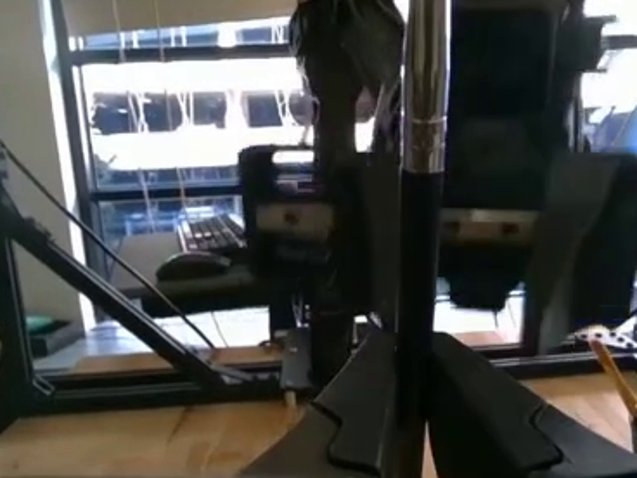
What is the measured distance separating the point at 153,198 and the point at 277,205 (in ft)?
11.951

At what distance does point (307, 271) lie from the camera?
0.225m

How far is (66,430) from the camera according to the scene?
24.07 inches

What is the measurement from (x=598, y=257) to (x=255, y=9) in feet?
11.713

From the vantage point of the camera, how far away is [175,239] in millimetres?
1297

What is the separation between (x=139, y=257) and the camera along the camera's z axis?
1.164m

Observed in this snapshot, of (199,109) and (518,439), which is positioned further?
(199,109)

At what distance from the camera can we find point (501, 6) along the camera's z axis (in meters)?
0.186

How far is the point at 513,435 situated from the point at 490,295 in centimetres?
14.8

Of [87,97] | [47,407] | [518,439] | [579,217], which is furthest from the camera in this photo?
[87,97]

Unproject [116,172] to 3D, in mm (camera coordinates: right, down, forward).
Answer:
(-1269, -420, 3671)

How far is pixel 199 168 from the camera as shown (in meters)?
3.660

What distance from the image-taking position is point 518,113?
0.646 ft

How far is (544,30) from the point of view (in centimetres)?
18.3

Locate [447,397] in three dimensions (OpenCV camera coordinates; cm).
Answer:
(1.9, 2.3, 8.1)

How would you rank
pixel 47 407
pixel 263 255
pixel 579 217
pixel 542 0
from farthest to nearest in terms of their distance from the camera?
pixel 47 407 > pixel 263 255 > pixel 542 0 > pixel 579 217

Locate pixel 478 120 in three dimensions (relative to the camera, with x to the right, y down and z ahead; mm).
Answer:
(58, -43, 200)

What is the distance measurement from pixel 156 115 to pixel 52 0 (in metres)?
0.854

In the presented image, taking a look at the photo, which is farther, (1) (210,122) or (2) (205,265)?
(1) (210,122)

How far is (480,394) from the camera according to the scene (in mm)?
74

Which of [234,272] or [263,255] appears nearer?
[263,255]

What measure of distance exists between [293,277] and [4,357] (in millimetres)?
539

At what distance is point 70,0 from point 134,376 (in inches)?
134.45
